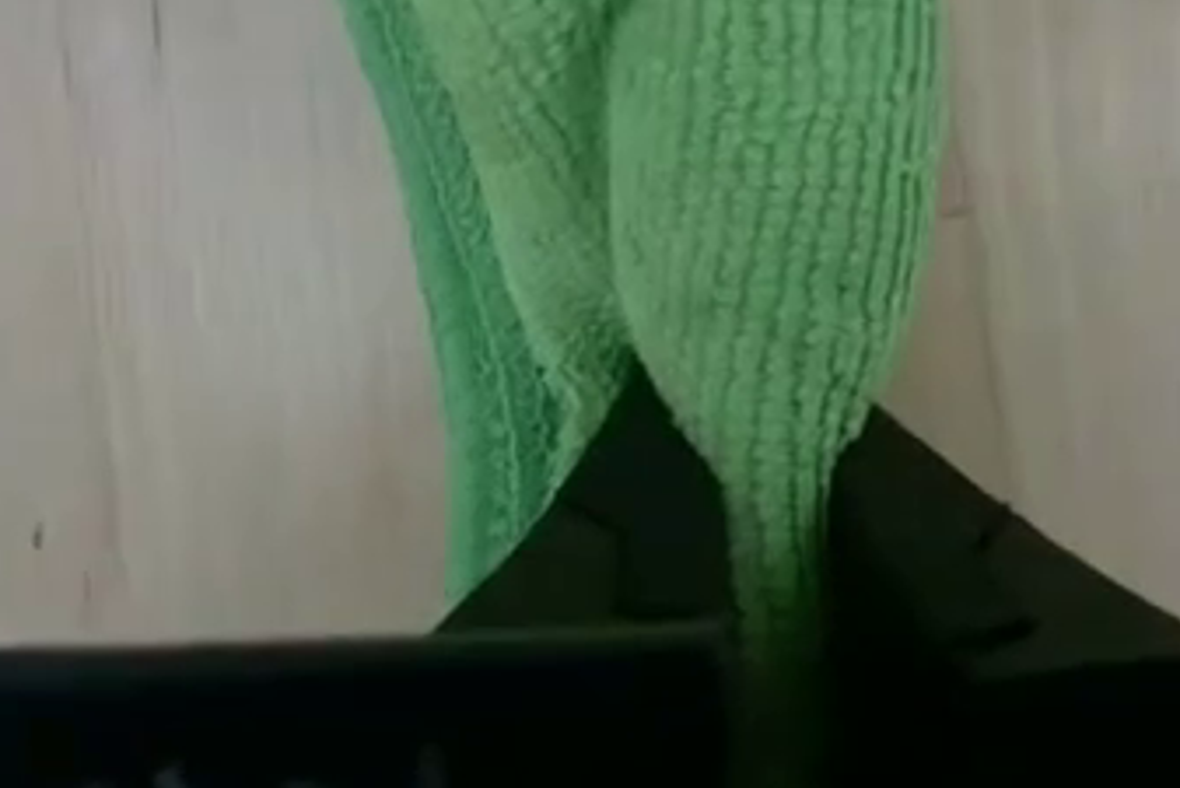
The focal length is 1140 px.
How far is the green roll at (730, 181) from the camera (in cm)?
9.8
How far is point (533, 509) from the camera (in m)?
0.100
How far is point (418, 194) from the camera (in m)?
0.102
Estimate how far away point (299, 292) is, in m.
0.102
